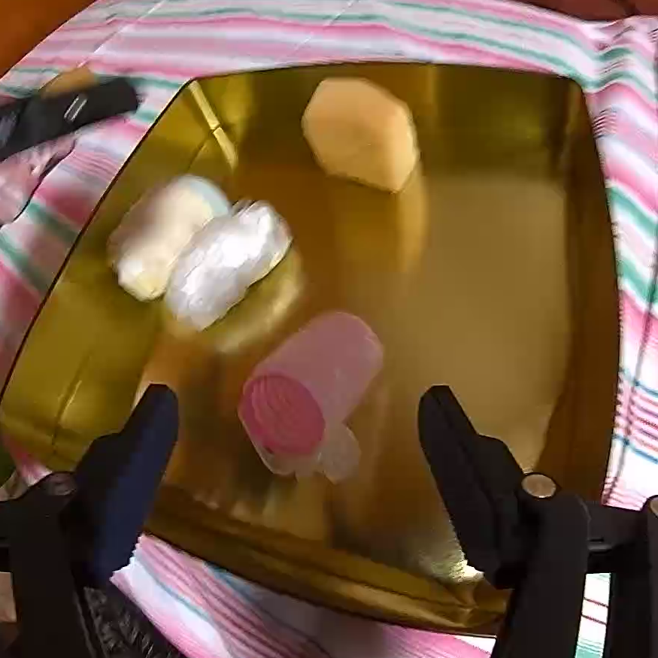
Operator: Measure how far the pink hair roller at (x=310, y=391) and the sponge at (x=362, y=141) are from each other.
Robot: 14.8 centimeters
Operator: Estimate the sponge at (x=362, y=141)'s real width, not how big it looks in the image.
Robot: 6.9 centimeters
Operator: Is the tray at (x=449, y=577) or the sponge at (x=362, y=141) the nearer one?
Robot: The tray
